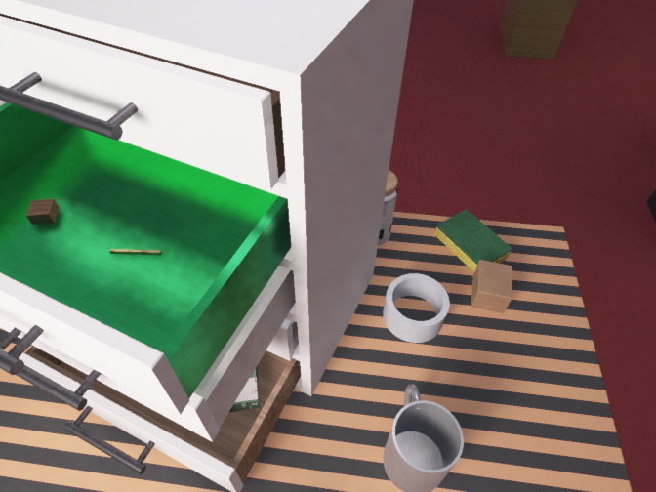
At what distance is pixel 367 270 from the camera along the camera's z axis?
73.8cm

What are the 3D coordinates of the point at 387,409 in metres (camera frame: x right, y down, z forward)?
(0.081, 0.226, 0.659)

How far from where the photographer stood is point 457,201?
2013mm

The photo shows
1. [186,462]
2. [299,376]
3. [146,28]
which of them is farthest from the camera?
[299,376]

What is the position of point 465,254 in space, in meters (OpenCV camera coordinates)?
(0.231, 0.014, 0.808)

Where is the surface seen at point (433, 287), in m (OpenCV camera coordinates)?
(0.163, 0.064, 0.737)

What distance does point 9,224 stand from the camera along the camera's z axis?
18.09 inches

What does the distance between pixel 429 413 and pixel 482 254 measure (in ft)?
1.047

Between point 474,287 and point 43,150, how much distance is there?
2.053 feet

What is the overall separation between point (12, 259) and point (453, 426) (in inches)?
19.44

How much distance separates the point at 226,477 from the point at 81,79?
1.367 feet

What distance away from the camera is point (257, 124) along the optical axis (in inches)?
12.35

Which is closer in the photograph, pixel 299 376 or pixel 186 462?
pixel 186 462

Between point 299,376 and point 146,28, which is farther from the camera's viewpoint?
point 299,376

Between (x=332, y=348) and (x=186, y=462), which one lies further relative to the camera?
(x=332, y=348)

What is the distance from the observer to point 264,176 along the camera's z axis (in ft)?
1.145

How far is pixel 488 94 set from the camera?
2.515 meters

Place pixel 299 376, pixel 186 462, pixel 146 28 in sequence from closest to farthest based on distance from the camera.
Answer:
1. pixel 146 28
2. pixel 186 462
3. pixel 299 376

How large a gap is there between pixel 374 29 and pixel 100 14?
20.4cm

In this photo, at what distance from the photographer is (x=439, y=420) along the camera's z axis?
22.79 inches

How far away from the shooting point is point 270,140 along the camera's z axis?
1.078ft

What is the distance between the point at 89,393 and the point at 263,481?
24.0 cm

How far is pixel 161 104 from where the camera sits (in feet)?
1.121
